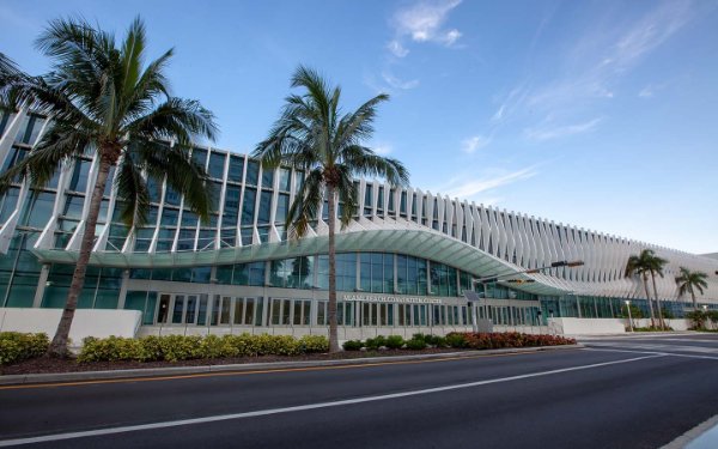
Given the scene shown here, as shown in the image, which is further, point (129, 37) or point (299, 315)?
point (299, 315)

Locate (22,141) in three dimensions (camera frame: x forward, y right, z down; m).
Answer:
(25.89, -24.46, -5.99)

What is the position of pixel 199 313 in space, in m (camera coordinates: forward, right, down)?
(27.09, -12.14, 6.73)

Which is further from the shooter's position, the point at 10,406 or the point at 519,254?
the point at 519,254

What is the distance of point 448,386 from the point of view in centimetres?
845

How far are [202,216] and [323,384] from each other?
831 cm

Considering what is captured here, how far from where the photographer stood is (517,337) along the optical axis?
21.1 m

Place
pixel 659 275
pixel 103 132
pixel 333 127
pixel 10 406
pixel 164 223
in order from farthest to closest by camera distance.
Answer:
pixel 659 275, pixel 164 223, pixel 333 127, pixel 103 132, pixel 10 406

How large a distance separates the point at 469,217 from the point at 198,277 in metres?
30.5

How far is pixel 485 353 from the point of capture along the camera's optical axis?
670 inches

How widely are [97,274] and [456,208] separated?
115 feet

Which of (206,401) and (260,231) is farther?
(260,231)

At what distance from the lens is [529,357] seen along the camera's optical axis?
622 inches

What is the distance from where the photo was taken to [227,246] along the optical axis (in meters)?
25.7

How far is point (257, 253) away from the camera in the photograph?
90.8 feet

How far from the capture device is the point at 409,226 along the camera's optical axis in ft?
101

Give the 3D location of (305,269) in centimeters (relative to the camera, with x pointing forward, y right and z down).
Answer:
(3148, -470, 401)

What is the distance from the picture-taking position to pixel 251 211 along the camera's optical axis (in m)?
31.9

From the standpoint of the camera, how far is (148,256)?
23547mm

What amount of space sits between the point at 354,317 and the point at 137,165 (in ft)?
75.4

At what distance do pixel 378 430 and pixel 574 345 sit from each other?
74.4 ft

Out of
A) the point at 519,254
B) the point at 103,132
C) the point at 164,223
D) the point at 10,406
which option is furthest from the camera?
the point at 519,254

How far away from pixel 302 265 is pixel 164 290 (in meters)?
10.7
